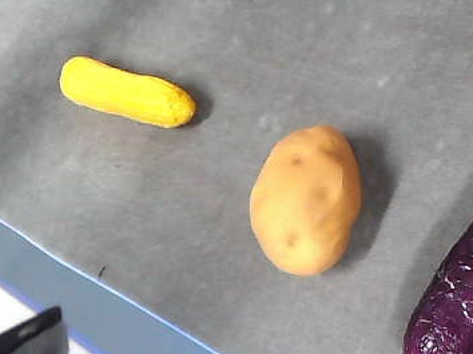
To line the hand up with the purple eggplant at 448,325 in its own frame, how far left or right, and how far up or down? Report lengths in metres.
Right by 0.09 metres, down by 0.10 metres
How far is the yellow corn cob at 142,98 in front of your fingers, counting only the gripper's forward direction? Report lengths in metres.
0.34 metres
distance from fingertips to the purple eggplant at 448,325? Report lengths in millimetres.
199 millimetres
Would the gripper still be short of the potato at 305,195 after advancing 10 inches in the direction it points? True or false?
False
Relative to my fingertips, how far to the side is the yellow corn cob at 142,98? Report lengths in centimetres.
Left by 10 centimetres
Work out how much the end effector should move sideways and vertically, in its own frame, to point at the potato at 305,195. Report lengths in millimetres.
Right by 15 millimetres, down by 46 millimetres
